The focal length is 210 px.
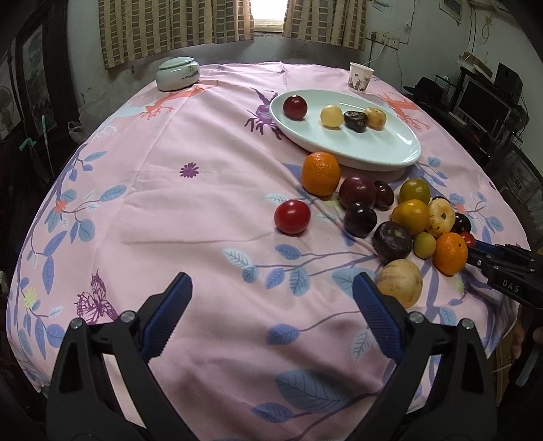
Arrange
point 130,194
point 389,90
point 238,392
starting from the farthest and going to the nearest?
point 389,90
point 130,194
point 238,392

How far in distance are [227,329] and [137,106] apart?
0.55m

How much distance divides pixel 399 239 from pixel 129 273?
0.804 ft

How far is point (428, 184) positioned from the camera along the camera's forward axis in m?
0.25

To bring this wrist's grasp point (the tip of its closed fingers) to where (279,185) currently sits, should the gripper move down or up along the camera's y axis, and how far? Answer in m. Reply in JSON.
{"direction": "up", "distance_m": 0.067}

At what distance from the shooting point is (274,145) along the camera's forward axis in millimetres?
273

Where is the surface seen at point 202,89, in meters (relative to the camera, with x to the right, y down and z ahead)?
(-0.169, -0.308, 0.423)

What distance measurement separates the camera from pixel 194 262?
16.5 centimetres

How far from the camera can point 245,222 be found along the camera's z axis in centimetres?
19.4

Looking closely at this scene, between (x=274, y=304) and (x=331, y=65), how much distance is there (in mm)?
1339

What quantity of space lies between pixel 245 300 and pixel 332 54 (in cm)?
134.2

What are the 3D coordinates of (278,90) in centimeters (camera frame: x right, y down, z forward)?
(1.8, -29.8, 43.6)

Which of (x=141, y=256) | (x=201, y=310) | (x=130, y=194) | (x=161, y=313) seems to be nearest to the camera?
(x=161, y=313)

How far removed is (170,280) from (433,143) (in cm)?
50.8

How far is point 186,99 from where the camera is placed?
399 mm

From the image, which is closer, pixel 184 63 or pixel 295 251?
pixel 295 251

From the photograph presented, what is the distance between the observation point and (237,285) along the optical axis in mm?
154

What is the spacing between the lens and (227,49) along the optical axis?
0.88m

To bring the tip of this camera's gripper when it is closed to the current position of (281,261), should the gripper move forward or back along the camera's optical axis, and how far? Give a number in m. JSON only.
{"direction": "forward", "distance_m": 0.039}

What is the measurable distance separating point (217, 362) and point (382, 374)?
11.4 cm

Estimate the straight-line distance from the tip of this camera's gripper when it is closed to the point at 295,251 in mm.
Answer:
50

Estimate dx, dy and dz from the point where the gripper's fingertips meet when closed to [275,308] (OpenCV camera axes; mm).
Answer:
(3, 34, 12)

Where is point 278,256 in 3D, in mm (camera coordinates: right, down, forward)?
(6, 35, 172)

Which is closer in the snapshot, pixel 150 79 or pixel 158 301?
pixel 158 301

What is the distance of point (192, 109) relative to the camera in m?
0.36

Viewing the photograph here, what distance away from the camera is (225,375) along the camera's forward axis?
4.04 inches

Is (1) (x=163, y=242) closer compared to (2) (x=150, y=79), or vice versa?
(1) (x=163, y=242)
